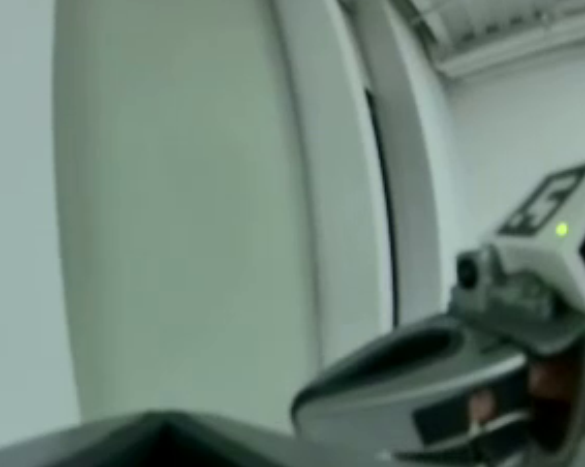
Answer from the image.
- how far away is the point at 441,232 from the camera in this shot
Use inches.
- 64.4 in
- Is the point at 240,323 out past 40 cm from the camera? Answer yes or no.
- yes
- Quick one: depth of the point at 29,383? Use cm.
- 24.0 cm
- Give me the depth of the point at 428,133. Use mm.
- 1725 mm
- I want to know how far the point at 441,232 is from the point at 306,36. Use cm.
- 111.4 cm
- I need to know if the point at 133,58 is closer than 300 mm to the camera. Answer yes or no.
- no
